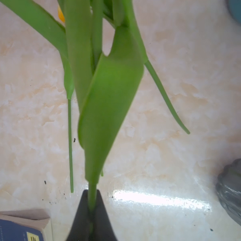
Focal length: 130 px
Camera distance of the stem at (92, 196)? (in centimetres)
7.7 centimetres
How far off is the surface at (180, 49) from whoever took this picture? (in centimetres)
24.4 centimetres
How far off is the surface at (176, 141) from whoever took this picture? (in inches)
10.1 inches
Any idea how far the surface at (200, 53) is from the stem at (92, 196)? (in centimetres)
25.9 centimetres
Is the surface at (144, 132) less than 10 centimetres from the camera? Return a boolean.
false
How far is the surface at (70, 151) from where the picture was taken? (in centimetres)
24.5 centimetres
